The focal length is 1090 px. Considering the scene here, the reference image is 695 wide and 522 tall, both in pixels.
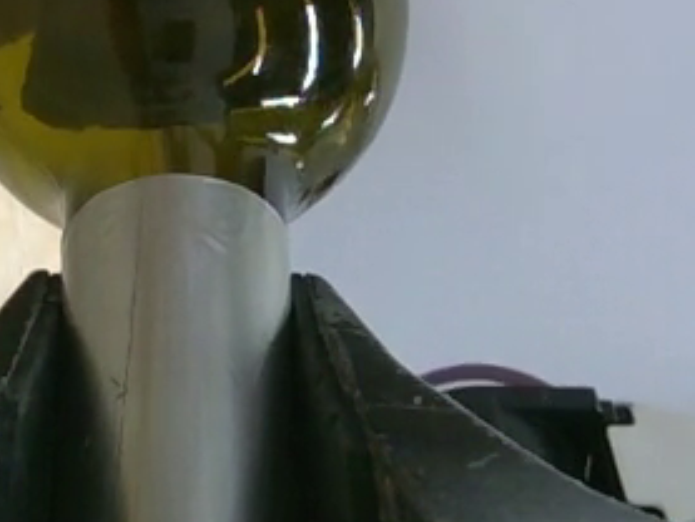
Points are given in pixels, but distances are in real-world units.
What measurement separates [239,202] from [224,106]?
0.013 m

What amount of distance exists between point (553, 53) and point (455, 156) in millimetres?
81

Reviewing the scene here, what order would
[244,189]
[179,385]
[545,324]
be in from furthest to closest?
1. [545,324]
2. [244,189]
3. [179,385]

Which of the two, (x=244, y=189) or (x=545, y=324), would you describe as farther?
(x=545, y=324)

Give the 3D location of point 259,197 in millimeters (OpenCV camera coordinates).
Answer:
(-11, -8, 136)

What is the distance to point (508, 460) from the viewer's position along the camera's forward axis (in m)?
0.089

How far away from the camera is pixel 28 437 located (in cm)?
8.7

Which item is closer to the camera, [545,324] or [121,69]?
[121,69]

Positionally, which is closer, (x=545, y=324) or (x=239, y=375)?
(x=239, y=375)

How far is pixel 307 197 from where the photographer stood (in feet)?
0.482

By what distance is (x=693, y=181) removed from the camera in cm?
65.1

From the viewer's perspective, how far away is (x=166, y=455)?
10.6 centimetres

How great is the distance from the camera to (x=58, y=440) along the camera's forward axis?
0.099 metres

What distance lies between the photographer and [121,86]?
13.2 cm

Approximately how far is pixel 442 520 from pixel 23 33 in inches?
3.57

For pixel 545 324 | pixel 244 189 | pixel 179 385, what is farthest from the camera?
pixel 545 324

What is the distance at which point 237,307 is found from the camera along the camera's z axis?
118 mm

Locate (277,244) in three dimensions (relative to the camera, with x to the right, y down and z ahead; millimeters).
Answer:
(-9, -2, 130)

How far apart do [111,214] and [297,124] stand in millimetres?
28

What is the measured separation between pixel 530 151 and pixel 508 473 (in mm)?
570

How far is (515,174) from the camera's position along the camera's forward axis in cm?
65.0

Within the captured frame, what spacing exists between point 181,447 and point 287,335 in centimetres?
2.1

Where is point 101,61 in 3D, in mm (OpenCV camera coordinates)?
(-31, -25, 132)
